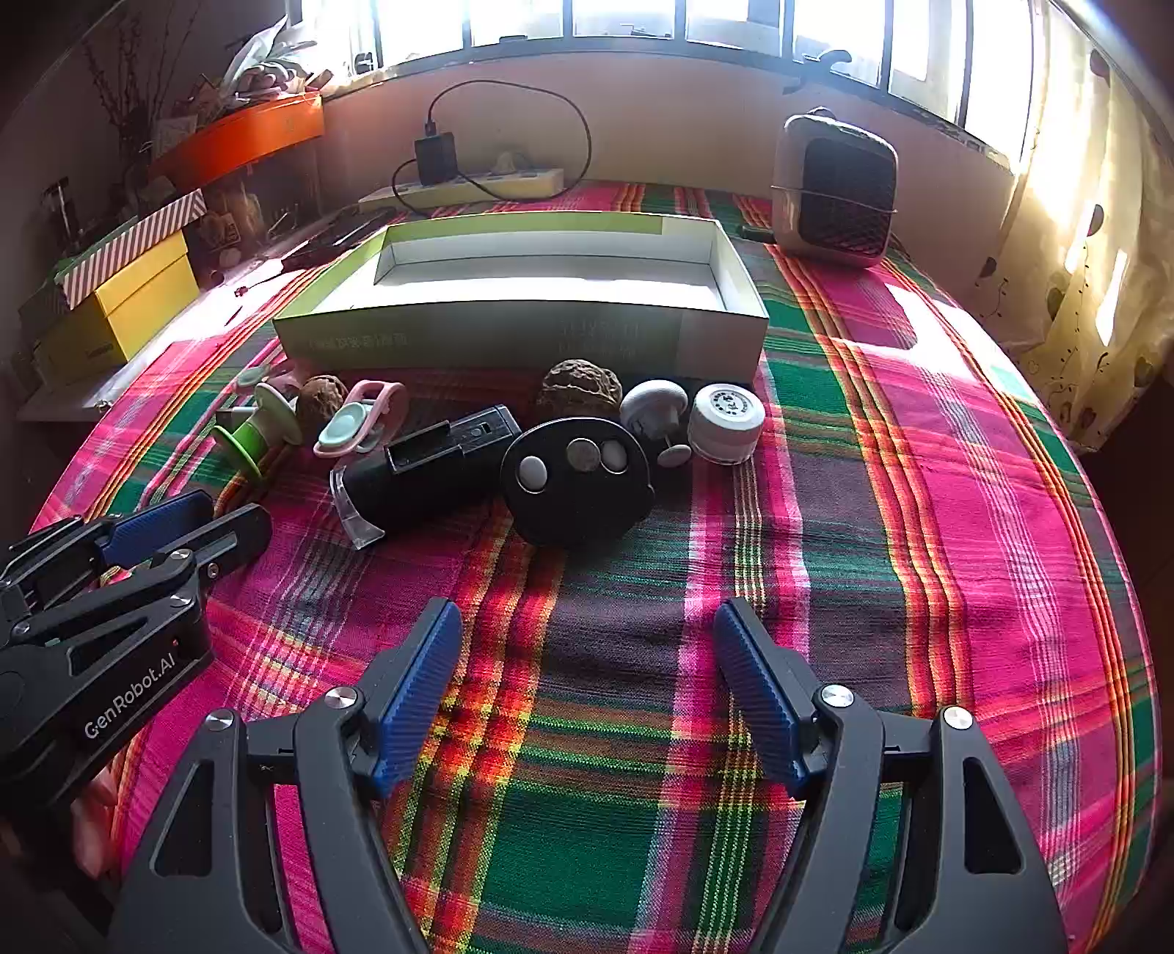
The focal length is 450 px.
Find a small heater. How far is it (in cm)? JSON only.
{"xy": [837, 191], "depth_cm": 26.1}
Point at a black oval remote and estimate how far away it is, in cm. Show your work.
Position in the image: (577, 478)
Opposite edges: (503, 498), (646, 461)
Size in pixels = sqrt((646 - 503)^2 + (498 - 461)^2) = 148 px
True size ≈ 4.6 cm
Distance from the camera = focal length * true size / size in pixels = 450 * 4.6 / 148 = 14.0 cm
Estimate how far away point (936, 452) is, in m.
0.166
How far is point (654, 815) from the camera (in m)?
0.088
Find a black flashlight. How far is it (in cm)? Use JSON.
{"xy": [426, 470], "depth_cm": 13.5}
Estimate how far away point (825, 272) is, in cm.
30.0
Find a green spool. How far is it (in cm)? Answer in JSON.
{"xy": [254, 434], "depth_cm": 14.6}
